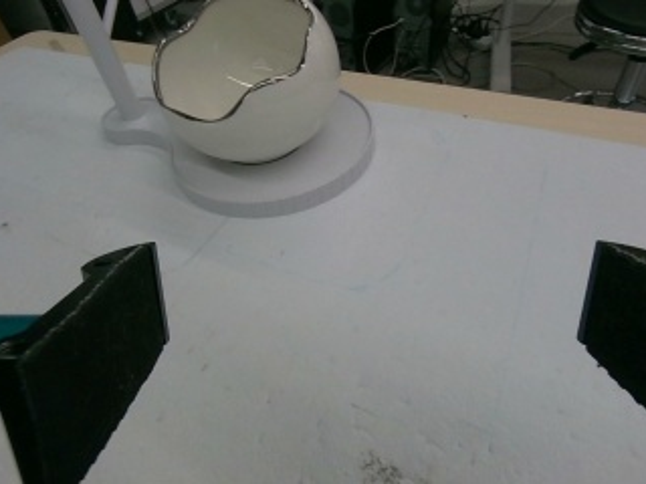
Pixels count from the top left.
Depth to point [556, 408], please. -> Its depth is about 20.9 cm.
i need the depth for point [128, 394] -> 7.7 cm.
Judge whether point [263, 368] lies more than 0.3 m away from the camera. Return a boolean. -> false
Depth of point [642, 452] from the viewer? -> Looks like 19.3 cm.
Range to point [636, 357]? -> The camera is 7.9 cm from point [636, 357].
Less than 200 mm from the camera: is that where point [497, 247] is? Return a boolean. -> false
